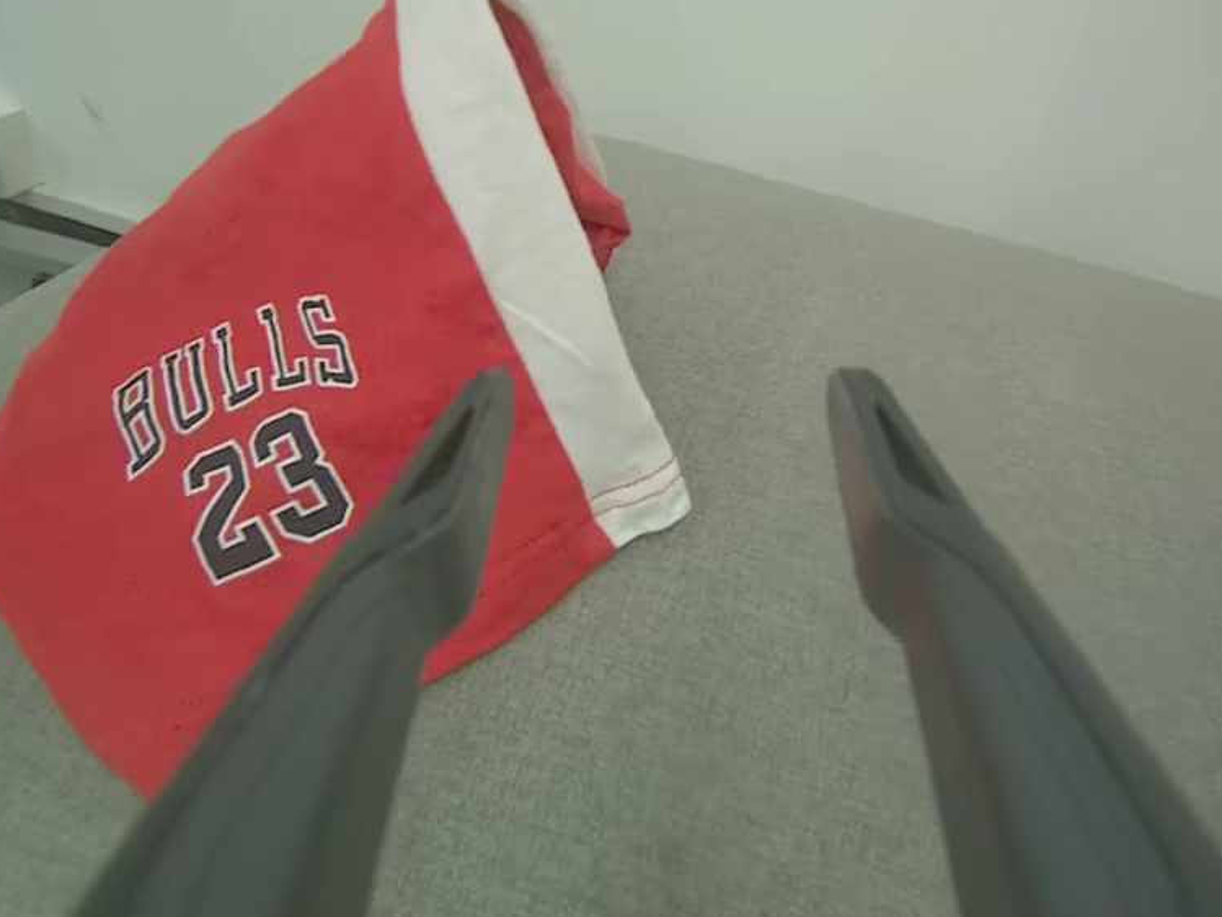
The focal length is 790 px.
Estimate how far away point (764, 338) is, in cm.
31.2
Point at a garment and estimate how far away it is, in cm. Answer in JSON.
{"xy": [372, 255], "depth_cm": 19.4}
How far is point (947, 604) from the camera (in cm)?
7.4
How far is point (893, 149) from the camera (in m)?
0.606
